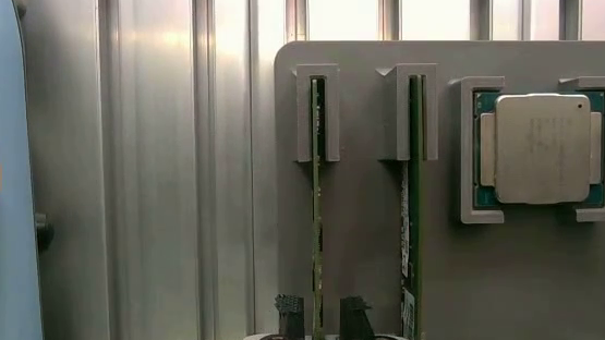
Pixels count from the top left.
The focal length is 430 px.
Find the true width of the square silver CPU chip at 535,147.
3.9 centimetres.
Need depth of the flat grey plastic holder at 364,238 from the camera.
18.1 centimetres.
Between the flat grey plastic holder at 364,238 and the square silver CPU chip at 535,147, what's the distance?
7.6 centimetres.
